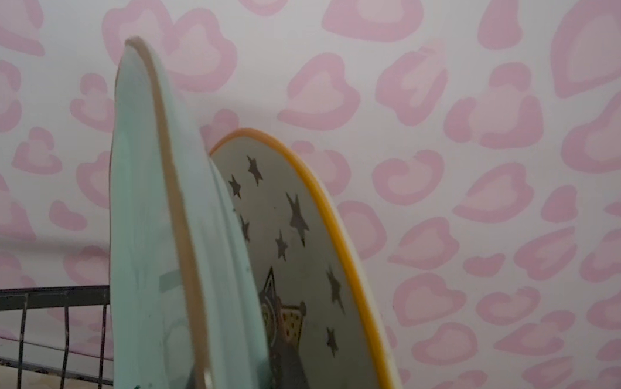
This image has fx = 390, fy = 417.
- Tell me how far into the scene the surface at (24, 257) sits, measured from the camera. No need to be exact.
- 0.37 m
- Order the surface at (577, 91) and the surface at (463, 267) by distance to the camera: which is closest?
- the surface at (577, 91)
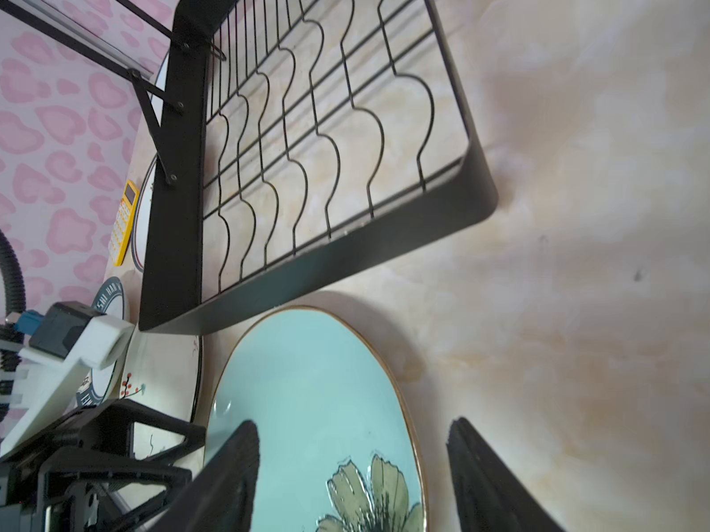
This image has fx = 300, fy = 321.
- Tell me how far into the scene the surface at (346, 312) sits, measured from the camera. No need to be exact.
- 0.21 m
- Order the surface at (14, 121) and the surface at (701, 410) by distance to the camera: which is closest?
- the surface at (701, 410)
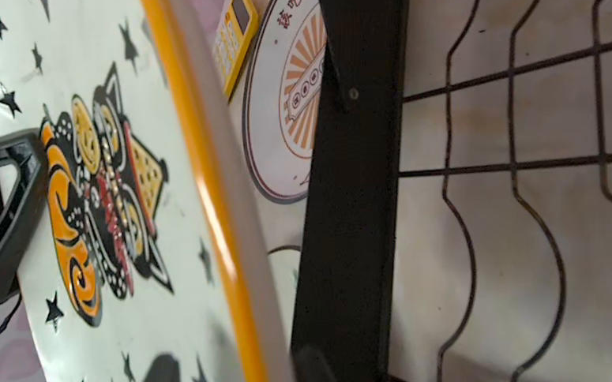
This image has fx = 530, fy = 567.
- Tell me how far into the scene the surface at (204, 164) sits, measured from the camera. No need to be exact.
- 0.07 m
